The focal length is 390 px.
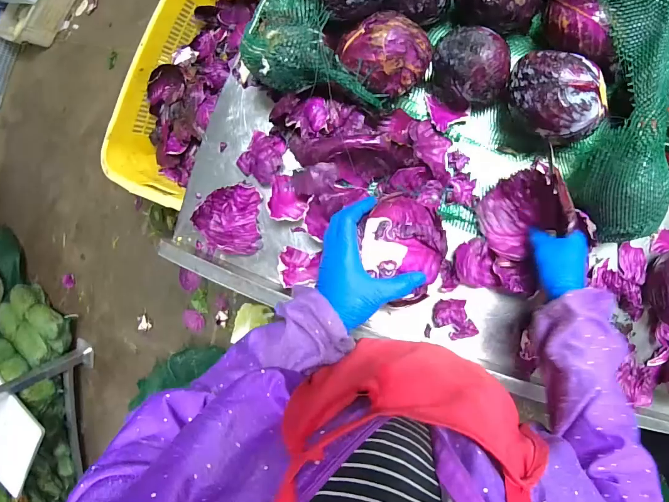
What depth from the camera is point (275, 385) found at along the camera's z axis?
298 millimetres

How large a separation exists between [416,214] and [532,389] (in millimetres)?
298

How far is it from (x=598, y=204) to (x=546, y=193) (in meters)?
0.067

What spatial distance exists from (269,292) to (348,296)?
143mm

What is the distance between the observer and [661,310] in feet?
1.261

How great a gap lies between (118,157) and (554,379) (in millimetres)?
978

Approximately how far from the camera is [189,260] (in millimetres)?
517

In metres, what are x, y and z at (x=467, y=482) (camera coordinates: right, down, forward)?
(0.071, 0.133, 0.183)

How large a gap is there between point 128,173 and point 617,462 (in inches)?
41.13

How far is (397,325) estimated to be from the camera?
0.560 meters

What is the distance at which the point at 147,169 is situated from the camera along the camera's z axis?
35.03 inches

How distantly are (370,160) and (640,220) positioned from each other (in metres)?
0.340

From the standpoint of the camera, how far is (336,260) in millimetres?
406

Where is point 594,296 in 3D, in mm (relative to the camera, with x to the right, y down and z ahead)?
(268, 48, 336)

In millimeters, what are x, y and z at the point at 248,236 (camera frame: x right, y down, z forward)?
(-119, -19, 524)

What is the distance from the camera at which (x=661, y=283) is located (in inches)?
15.05

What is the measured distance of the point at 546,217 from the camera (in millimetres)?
413

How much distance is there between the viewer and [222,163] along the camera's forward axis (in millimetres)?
531
